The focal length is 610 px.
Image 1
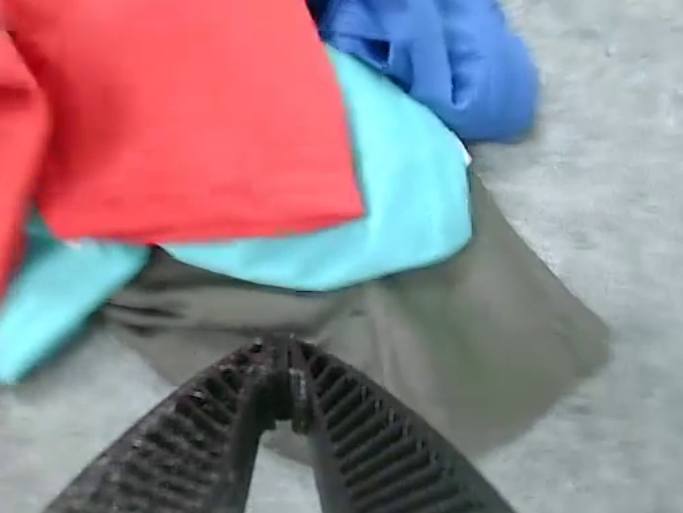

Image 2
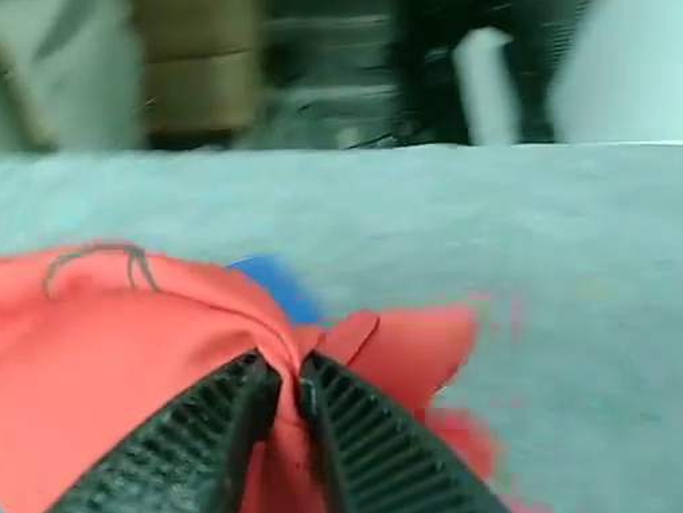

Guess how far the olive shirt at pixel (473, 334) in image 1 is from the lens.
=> Around 24.9cm.
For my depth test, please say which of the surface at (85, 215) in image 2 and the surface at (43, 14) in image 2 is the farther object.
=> I think the surface at (43, 14) in image 2.
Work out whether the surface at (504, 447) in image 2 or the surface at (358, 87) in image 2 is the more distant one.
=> The surface at (358, 87) in image 2 sits farther back.
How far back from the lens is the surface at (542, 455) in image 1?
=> Roughly 23.9cm.
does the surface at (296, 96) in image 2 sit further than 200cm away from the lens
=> Nope
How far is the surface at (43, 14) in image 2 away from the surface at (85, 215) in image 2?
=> Around 49.5cm, point to point.
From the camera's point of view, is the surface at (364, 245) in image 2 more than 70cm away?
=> Nope
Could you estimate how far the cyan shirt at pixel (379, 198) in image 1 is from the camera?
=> Estimated at 23.5cm.
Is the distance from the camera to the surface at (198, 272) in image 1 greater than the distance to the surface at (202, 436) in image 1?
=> Yep
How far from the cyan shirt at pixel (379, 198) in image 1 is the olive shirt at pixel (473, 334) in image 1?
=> They're about 6.8cm apart.
